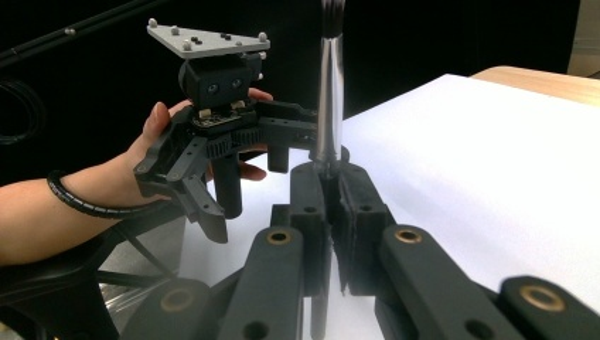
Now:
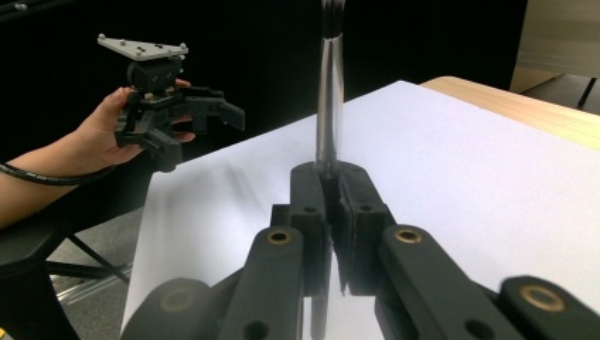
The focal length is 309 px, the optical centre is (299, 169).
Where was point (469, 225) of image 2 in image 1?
[559, 230]
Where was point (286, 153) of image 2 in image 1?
hidden
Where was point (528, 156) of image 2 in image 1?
out of view
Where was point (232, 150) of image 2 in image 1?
hidden
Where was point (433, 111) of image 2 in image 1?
[491, 103]
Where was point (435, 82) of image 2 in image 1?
[487, 73]
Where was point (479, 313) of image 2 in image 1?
on the gripper
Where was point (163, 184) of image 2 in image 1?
hidden
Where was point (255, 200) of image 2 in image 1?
hidden
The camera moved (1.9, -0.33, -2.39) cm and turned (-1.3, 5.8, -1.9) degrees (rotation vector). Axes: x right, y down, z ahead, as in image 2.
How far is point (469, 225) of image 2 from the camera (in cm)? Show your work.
In image 1: (559, 230)
Lens distortion: small
Corrected for the turn = (559, 230) rotated by (1.3, -5.8, 1.9) degrees = (507, 226)
Parallax in x = 507 − 469 = 38 px
Pixels from centre = 507 − 299 = 208 px
Depth = (focal length × move right − pixels from centre × move ahead) ÷ parallax = (309 × 1.9 − 208 × (-2.39)) ÷ 38 = (587.1 − (-497.12)) ÷ 38 = 1084.22 ÷ 38 = 28.5 cm
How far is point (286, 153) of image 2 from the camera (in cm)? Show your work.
In image 1: hidden, so can't triangulate
Depth by eye ≈ 47.5 cm
